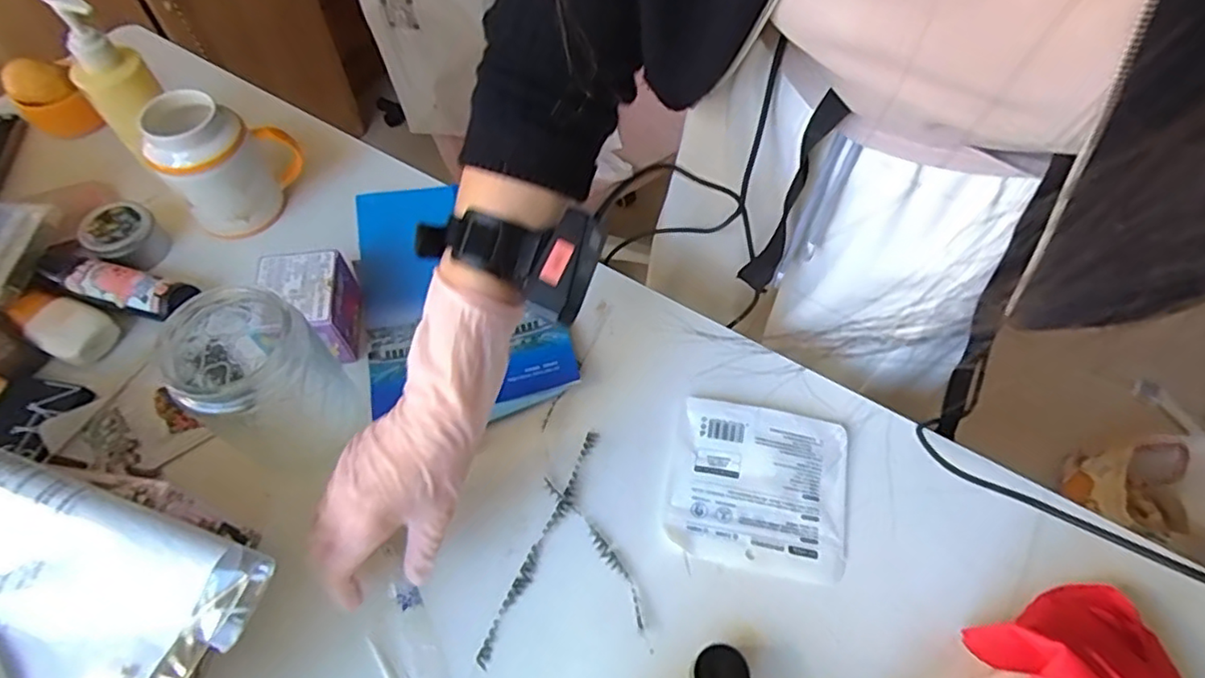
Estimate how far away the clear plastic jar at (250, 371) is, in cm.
46.2
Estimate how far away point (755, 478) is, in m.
0.484
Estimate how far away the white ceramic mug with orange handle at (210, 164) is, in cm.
58.5
